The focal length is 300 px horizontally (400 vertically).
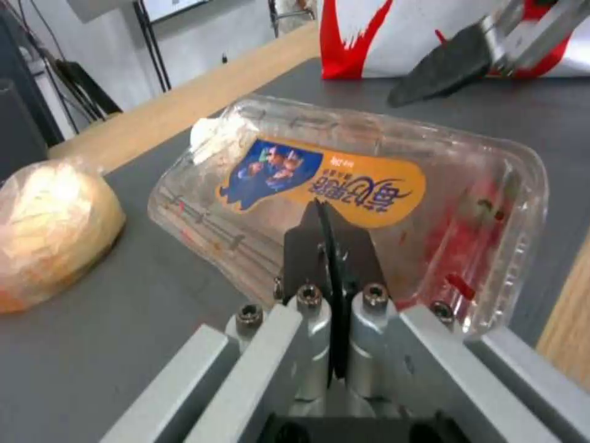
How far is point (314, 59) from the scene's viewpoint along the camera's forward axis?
0.491 m

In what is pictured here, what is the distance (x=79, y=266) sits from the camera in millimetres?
206

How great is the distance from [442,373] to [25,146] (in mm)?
546

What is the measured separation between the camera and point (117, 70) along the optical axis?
257.5 cm

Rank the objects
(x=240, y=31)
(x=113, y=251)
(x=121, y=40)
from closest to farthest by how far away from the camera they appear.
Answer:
(x=113, y=251) → (x=121, y=40) → (x=240, y=31)

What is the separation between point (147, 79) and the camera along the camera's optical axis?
107.87 inches

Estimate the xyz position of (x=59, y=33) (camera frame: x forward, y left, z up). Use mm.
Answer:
(2279, 1792, 1071)

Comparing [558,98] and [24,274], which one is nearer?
[24,274]

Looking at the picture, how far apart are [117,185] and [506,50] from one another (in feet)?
1.118

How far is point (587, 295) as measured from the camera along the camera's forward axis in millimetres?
123

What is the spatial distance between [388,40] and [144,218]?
0.266 metres

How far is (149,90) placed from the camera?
2761mm

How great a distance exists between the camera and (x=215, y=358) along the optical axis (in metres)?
0.076

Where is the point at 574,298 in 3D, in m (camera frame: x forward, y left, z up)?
(0.123, -0.116, -0.025)

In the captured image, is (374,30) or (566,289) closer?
(566,289)

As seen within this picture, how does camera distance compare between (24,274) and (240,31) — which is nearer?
(24,274)

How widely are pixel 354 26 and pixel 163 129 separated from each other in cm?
28.0

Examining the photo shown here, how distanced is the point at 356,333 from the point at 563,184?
158 millimetres

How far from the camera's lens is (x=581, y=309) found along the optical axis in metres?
0.119

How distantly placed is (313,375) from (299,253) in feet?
0.111

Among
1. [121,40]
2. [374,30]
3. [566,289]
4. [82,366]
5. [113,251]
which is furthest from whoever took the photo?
[121,40]

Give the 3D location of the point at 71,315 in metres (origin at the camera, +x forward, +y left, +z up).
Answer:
(0.189, 0.141, -0.045)

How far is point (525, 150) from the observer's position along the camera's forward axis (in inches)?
7.49
